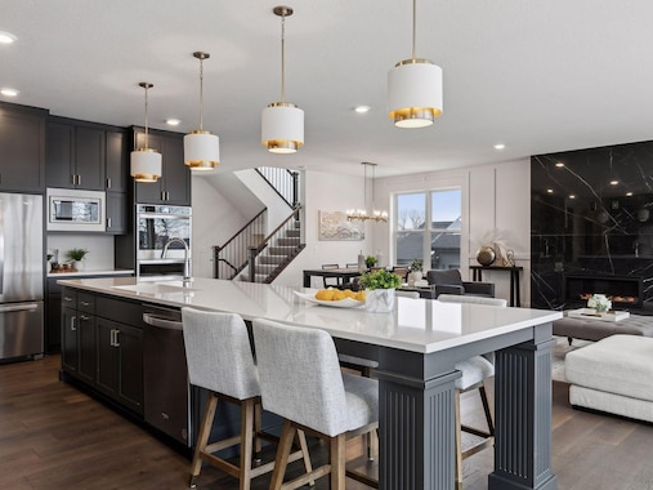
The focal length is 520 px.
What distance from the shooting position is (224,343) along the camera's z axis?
230 cm

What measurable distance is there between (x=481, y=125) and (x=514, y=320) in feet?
15.1

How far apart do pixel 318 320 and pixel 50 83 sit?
378cm

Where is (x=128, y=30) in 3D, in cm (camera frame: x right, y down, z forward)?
(-135, -145, 351)

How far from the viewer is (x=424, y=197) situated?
1061cm

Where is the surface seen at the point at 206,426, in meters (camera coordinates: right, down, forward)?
(-0.60, 0.90, 2.54)

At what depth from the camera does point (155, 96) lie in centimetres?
502

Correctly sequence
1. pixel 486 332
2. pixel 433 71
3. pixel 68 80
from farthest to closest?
pixel 68 80 → pixel 433 71 → pixel 486 332

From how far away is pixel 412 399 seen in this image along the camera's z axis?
178 cm

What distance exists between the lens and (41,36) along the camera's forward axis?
11.8ft

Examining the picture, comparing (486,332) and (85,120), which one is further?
(85,120)

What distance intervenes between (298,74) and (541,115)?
303 cm

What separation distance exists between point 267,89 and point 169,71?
0.92 meters

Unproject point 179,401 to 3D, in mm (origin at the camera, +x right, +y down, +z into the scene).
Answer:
(-827, 882, 2883)

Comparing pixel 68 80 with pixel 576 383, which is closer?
pixel 576 383

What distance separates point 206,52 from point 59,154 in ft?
9.22

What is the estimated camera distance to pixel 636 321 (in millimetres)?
5194

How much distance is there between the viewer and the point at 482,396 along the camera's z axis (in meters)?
2.91

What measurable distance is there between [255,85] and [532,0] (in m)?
2.45

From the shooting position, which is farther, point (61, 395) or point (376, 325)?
point (61, 395)

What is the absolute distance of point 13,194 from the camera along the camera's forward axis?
521 centimetres

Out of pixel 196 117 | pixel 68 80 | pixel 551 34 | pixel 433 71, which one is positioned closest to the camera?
pixel 433 71

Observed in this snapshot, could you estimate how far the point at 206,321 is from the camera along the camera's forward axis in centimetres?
236
